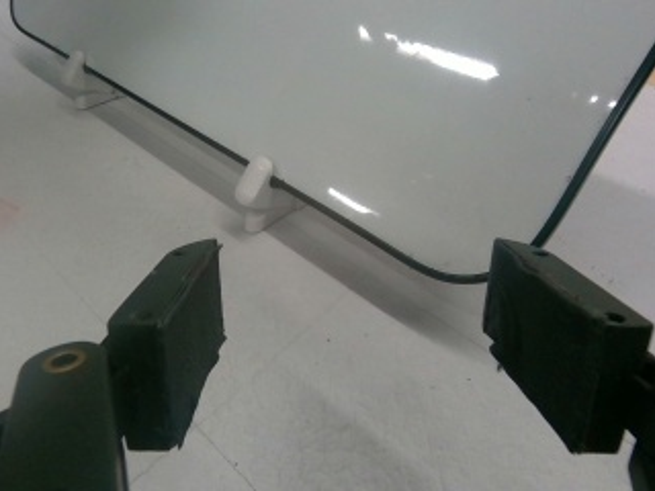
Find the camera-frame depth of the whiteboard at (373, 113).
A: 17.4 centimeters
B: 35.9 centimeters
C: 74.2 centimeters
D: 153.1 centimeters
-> A: 17.4 centimeters
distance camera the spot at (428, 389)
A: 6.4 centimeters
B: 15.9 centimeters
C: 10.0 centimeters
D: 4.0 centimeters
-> B: 15.9 centimeters
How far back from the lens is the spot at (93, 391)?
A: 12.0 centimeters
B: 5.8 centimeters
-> B: 5.8 centimeters
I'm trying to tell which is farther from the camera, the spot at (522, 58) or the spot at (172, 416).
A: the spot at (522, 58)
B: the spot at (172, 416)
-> A: the spot at (522, 58)
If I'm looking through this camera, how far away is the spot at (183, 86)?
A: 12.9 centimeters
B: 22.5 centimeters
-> B: 22.5 centimeters
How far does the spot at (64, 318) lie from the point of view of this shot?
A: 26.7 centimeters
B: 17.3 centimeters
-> B: 17.3 centimeters
